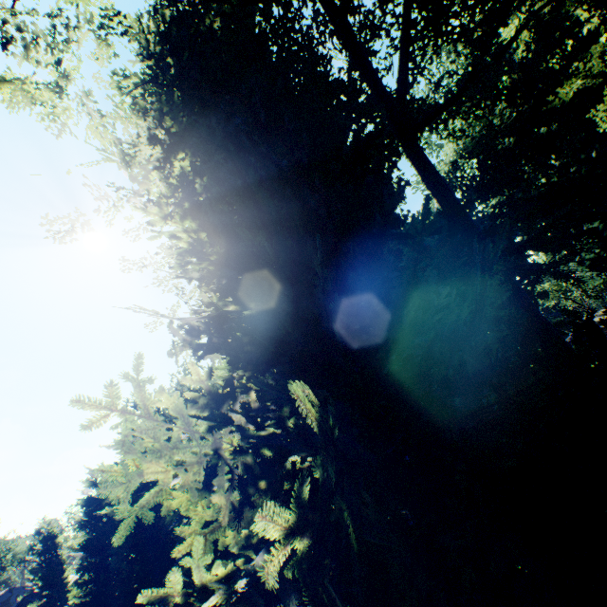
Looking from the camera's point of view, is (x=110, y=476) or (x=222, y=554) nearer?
(x=110, y=476)

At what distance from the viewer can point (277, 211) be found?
7613 mm

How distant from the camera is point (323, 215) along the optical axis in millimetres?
6605

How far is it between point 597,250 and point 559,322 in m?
44.5

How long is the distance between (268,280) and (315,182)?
7.81ft

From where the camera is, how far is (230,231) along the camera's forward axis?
6383 millimetres

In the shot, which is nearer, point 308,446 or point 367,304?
point 308,446

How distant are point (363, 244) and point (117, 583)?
24.2 meters

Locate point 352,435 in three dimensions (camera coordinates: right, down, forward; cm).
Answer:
(70, 190, 435)

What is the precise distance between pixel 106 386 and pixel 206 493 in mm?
3019

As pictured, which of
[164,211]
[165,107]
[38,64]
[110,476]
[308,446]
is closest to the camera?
[308,446]

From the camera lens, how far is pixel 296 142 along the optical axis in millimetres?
5797

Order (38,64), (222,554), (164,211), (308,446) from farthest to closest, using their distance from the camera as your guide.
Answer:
(222,554) → (38,64) → (164,211) → (308,446)

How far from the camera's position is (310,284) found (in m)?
5.87

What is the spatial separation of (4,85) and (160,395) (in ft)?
24.6

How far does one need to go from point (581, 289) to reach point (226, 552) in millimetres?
90959

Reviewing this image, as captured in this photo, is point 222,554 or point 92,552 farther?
point 92,552

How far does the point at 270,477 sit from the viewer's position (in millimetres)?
5434

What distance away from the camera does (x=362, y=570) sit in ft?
10.8

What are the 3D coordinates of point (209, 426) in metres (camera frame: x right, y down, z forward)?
(-1.64, 2.13, 5.26)

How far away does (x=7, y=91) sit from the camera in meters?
6.47

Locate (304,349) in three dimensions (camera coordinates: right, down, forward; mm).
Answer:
(29, 922, 6082)

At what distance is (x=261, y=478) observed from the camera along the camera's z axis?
5359 mm
